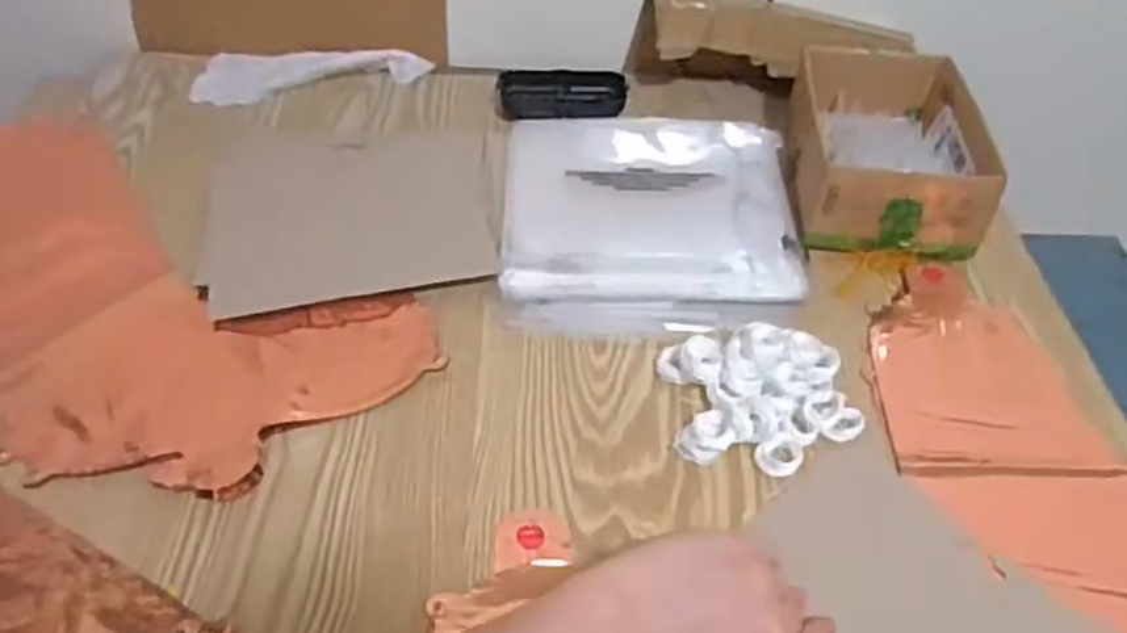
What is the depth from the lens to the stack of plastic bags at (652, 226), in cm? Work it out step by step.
Edge pixels: (501, 249), (803, 249)
True size across the line of sight ≈ 22.3 cm
Apparent size = 803 - 501 = 302 px
Focal length ≈ 920 px
Distance from the camera = focal length × true size / apparent size = 920 × 22.3 / 302 = 67.9 cm
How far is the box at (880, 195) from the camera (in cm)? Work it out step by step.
Edge pixels: (787, 156), (1000, 156)
True size across the line of sight ≈ 16.4 cm
Apparent size = 1000 - 787 = 213 px
Distance from the camera = focal length × true size / apparent size = 920 × 16.4 / 213 = 70.8 cm
